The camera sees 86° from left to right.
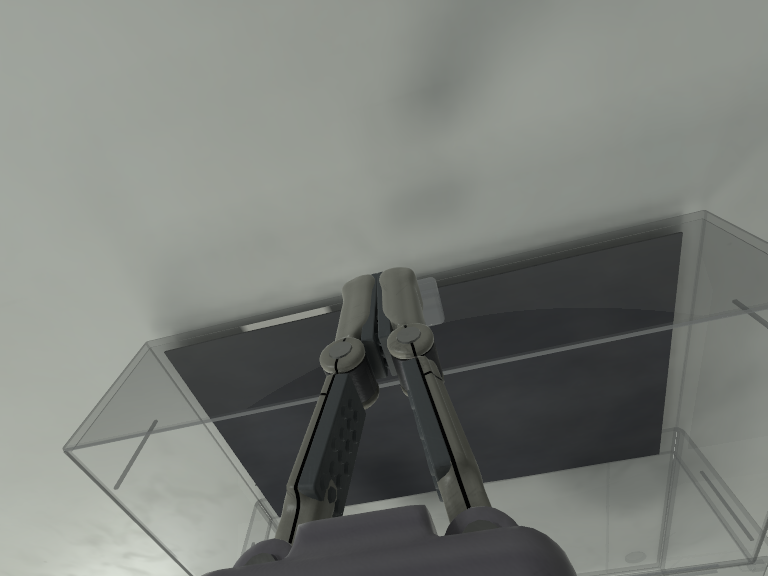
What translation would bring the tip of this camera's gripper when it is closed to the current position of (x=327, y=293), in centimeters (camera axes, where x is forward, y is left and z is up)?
(9.5, 3.0, 0.6)

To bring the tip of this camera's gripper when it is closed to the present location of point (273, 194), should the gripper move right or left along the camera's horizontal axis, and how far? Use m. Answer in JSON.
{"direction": "left", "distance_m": 0.052}

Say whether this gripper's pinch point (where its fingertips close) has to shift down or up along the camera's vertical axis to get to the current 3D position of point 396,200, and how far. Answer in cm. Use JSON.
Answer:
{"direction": "up", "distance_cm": 5.1}

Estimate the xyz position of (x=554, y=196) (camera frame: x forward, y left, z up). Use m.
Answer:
(0.197, -0.081, 0.044)

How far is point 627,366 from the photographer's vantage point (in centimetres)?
23.9

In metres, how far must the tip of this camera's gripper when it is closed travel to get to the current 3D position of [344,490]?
0.055

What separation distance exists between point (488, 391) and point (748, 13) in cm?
20.6

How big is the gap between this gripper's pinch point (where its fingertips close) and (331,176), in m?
0.091

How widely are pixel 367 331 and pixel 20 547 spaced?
44.3 cm

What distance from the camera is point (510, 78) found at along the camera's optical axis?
171 millimetres

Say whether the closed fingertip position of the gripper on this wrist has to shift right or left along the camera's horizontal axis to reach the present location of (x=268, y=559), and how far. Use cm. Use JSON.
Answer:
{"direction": "left", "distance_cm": 1.7}

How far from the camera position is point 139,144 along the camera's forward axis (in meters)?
0.184

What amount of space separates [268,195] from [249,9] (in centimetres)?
7.3

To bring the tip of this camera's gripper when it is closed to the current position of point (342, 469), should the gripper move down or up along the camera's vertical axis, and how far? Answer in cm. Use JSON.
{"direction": "down", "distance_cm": 2.9}

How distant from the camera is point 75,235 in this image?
0.206 meters

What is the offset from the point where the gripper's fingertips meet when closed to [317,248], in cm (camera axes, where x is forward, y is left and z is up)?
(8.1, 3.4, 2.9)

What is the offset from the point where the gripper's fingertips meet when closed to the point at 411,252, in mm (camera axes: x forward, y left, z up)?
(83, -14, 27)

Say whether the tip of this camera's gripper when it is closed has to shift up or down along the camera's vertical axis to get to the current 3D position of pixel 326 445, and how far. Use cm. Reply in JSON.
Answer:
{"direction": "down", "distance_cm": 2.2}

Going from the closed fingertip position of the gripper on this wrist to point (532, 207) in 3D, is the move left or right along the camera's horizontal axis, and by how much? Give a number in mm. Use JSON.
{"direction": "right", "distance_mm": 72}

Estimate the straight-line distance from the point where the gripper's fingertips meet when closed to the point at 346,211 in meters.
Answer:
0.087
